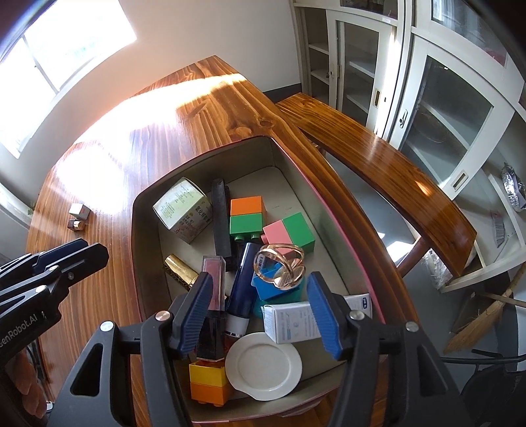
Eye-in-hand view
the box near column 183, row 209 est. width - 5.0 cm
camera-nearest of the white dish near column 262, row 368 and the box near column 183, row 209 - the white dish
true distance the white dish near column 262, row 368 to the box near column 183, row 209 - 16.3 cm
